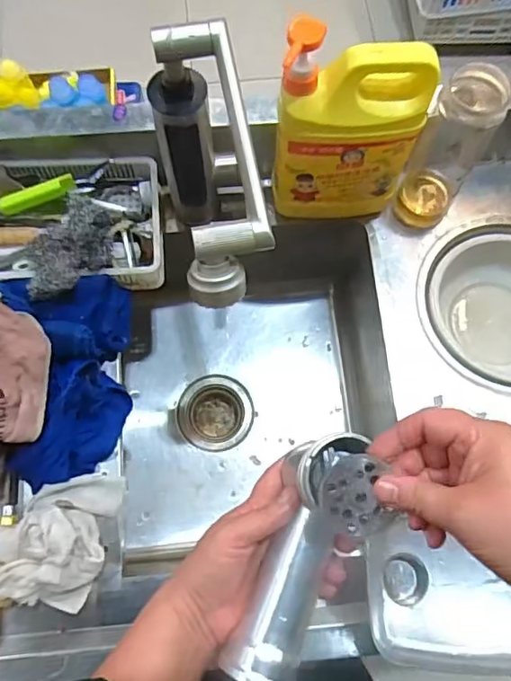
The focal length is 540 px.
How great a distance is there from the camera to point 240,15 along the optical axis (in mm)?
1818

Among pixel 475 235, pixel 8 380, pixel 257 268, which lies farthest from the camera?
pixel 257 268

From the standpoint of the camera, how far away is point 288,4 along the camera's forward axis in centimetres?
179.2

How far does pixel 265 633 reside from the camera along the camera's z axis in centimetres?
37.1

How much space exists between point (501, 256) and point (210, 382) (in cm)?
45.9

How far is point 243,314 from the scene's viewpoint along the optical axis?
33.56 inches

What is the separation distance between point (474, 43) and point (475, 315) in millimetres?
1344

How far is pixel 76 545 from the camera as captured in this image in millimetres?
527

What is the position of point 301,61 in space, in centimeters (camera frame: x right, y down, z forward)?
(4.1, -25.0, 48.3)

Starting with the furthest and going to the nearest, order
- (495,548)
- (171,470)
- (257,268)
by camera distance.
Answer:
(257,268) → (171,470) → (495,548)

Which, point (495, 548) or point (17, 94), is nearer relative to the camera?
point (495, 548)

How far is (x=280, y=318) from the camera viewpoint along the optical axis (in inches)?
33.41

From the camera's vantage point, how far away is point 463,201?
2.265 ft

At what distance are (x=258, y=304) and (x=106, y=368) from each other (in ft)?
1.018

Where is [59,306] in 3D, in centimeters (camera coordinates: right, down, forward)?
(-21.0, -3.6, 58.1)

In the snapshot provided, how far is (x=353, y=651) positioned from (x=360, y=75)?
0.547 m

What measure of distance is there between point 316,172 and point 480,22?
1372mm

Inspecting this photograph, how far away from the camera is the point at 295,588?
381 millimetres

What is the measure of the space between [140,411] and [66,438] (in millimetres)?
243

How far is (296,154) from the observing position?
22.07 inches

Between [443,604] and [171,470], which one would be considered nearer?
[443,604]

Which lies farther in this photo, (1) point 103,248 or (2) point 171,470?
(2) point 171,470

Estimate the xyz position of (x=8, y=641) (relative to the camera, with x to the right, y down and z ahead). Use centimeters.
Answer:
(-24.3, 29.8, 53.2)
